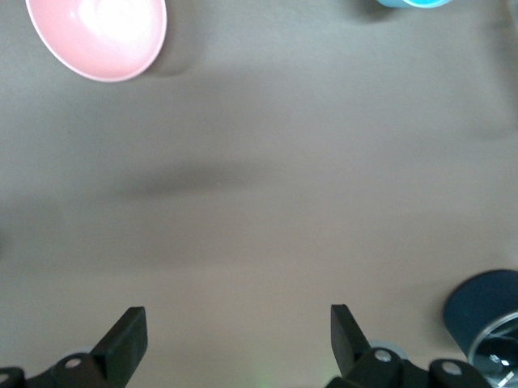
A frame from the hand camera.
Q1. Looking at the image, does the pink bowl @ (108, 40) sit to the right of the end effector?
A1. no

Q2. The pink bowl @ (108, 40) relative to the end effector axis, up/down, as seen from the wrist camera? Roughly is fine.
A2. up: 211 millimetres

